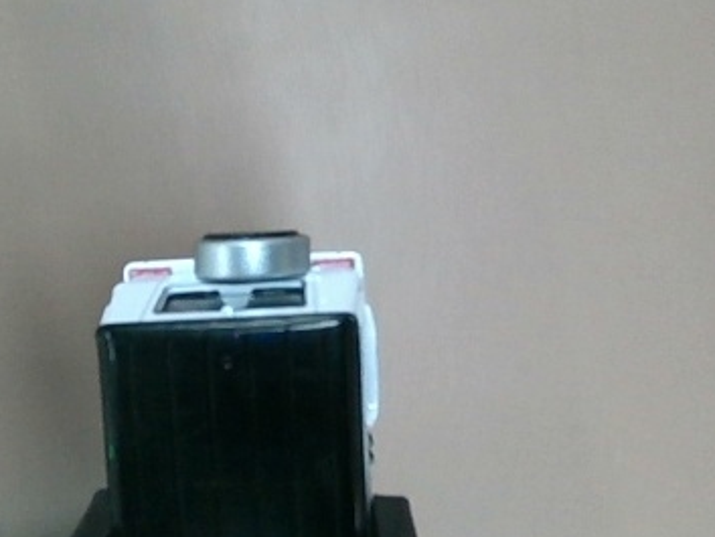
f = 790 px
**Question:** Nearer to camera: the white jeep toy near (240, 465), or the spot at pixel (442, 71)?
**Answer:** The white jeep toy near (240, 465).

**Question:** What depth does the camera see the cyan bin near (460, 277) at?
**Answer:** I don't see any cyan bin in this image.

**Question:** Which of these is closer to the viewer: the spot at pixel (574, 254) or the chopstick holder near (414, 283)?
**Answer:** I can't find the chopstick holder in this picture.

**Question:** Camera-wise, the spot at pixel (509, 406) or the spot at pixel (323, 377), which is closer?
**Answer:** The spot at pixel (323, 377).

**Question:** How far is the spot at pixel (341, 73) located from the spot at pixel (507, 92)?
**Answer:** 7.5 centimeters.

